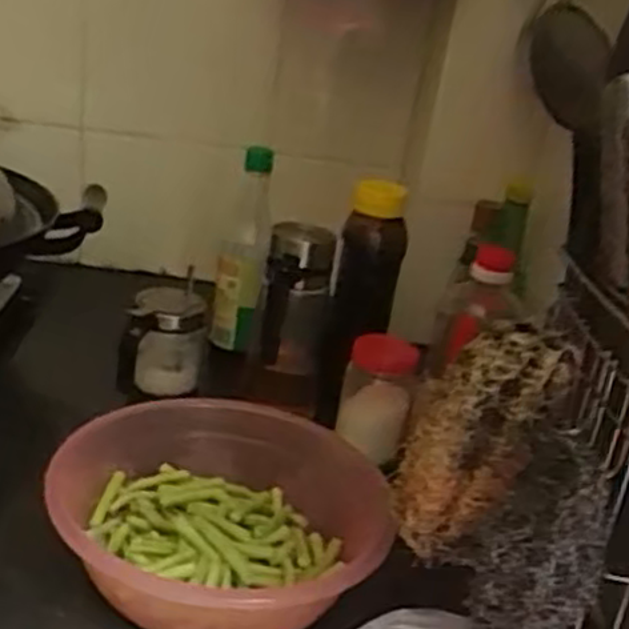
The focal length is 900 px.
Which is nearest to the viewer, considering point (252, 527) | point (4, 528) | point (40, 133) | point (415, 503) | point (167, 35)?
point (415, 503)

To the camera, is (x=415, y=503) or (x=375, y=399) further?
(x=375, y=399)

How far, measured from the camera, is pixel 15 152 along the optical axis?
1206 mm

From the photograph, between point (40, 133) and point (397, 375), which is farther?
point (40, 133)

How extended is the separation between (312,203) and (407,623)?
0.75 metres

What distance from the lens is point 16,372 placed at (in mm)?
1172

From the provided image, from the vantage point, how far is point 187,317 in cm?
91.1

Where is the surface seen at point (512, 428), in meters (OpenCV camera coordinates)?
(0.109, 0.064, 0.509)

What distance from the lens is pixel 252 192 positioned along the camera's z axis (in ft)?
3.97

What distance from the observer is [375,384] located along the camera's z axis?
0.86 metres

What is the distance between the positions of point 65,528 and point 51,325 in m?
0.65

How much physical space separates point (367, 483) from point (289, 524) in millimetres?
75

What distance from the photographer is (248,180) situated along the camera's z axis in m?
1.20

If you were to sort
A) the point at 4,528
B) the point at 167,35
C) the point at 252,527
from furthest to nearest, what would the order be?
the point at 167,35
the point at 4,528
the point at 252,527

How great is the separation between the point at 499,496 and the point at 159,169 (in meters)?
0.81

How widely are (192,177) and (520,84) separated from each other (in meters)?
0.44

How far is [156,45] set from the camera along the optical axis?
139.2cm

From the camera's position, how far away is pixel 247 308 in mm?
995

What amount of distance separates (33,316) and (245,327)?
369 mm

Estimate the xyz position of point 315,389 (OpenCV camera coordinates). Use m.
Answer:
(0.000, 0.083, 0.994)

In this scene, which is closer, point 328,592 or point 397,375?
point 328,592

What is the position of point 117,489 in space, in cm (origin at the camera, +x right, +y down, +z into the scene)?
(-16.2, 14.4, 72.6)

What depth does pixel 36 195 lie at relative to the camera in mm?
1058
